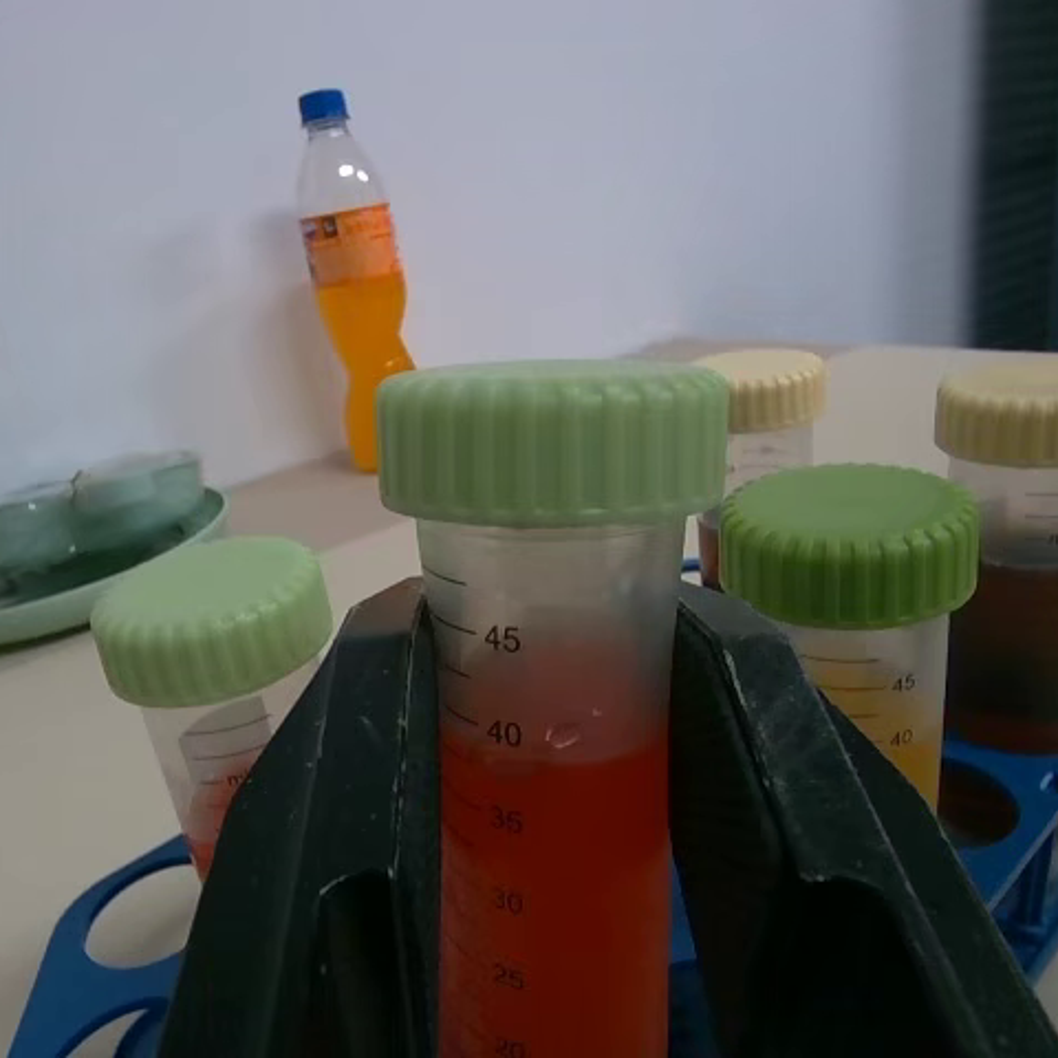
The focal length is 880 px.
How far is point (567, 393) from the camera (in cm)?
7.1
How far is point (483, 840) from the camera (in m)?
0.088
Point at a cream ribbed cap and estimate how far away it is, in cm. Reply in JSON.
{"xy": [1050, 408], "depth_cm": 16.0}
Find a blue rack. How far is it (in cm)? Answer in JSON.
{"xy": [1037, 904], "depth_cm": 18.3}
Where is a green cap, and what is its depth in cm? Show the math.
Pixel: (825, 545)
Endpoints: (721, 546), (977, 546)
Apparent size = 977 - 721 = 256 px
Actual size ≈ 3.6 cm
Distance = focal length · actual size / apparent size = 880 · 3.6 / 256 = 12.4 cm
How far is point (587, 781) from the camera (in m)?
0.083
